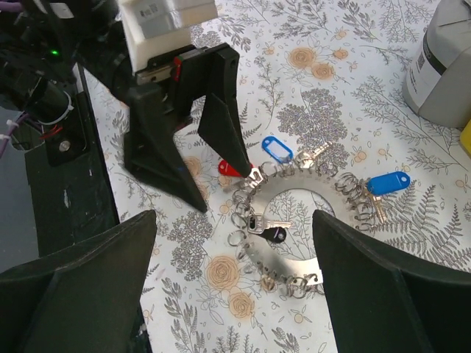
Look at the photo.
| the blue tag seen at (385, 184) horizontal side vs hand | right |
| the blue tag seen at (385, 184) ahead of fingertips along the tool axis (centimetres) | 13.2 |
